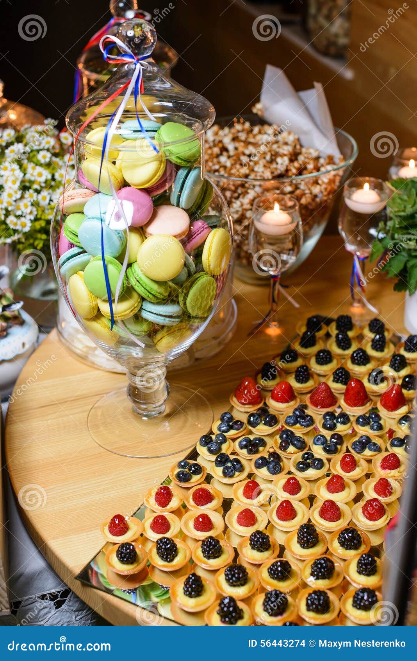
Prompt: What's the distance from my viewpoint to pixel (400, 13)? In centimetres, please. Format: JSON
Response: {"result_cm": 136.3}

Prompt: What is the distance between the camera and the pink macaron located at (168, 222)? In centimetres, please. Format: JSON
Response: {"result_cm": 94.0}

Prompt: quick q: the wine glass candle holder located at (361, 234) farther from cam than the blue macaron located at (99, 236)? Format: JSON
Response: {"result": true}

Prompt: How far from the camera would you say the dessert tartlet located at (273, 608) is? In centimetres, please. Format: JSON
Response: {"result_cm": 87.8}

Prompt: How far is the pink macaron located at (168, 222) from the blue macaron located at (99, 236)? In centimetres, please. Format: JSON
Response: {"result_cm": 6.4}

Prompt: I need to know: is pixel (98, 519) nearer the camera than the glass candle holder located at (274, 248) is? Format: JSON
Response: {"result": true}

